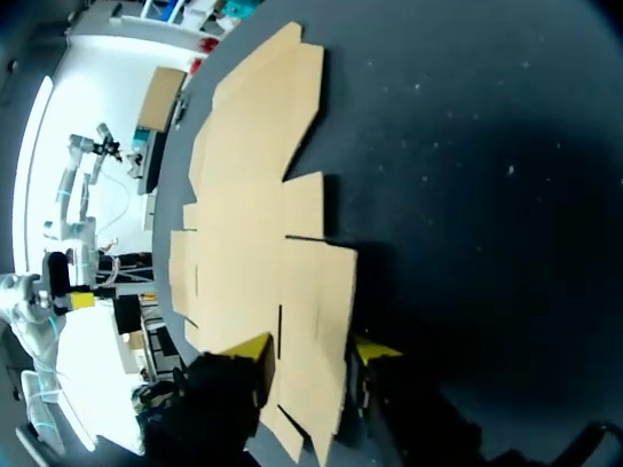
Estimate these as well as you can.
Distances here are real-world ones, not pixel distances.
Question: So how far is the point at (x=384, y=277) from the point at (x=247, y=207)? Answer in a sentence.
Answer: The estimated distance from the point at (x=247, y=207) to the point at (x=384, y=277) is 13.2 cm.

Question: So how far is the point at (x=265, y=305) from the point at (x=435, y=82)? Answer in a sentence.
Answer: The estimated distance from the point at (x=435, y=82) to the point at (x=265, y=305) is 18.1 cm.

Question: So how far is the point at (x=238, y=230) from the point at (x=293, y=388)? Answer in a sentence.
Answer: The estimated distance from the point at (x=293, y=388) to the point at (x=238, y=230) is 13.9 cm.

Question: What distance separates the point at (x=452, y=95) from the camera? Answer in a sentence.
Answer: In camera coordinates, the point at (x=452, y=95) has a depth of 8.5 cm.

